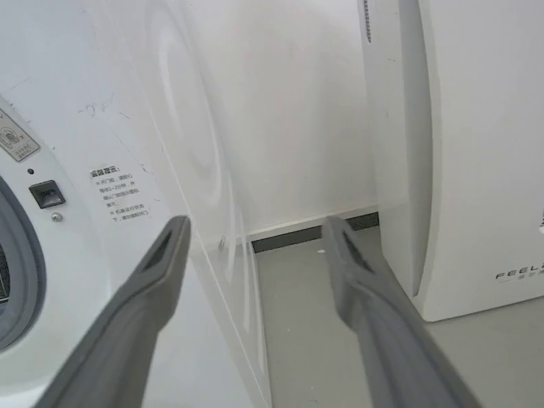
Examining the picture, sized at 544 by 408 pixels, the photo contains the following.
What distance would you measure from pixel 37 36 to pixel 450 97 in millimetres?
413

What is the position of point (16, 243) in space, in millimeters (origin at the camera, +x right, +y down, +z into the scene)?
(-230, 35, 284)

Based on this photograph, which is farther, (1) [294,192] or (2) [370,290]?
(1) [294,192]

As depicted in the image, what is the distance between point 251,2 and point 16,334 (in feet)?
2.206

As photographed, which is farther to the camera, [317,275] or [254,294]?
[317,275]

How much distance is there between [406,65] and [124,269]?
39.9cm

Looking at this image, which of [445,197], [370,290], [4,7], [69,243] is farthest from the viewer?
[445,197]

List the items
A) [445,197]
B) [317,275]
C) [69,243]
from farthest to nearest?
[317,275] > [445,197] > [69,243]

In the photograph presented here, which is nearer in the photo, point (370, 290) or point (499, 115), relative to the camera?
point (370, 290)

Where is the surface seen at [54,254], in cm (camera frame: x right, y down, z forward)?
(-20.3, 4.8, 29.9)

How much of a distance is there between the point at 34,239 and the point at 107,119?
0.501 ft

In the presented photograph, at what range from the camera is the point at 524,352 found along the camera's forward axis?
0.549 meters

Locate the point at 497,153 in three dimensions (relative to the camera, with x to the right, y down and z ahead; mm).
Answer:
(291, -65, 447)

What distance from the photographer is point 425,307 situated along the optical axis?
60.0 centimetres

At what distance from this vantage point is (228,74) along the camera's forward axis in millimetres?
717

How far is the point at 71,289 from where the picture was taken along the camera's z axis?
0.320 meters

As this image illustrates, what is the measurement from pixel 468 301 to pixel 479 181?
248mm

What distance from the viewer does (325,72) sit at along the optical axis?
0.737 m

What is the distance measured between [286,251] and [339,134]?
0.340m

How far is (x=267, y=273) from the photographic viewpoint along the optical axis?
0.860 metres

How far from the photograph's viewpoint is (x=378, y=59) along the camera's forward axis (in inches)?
19.52

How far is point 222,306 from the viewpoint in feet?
1.226

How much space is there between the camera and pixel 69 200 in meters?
0.273
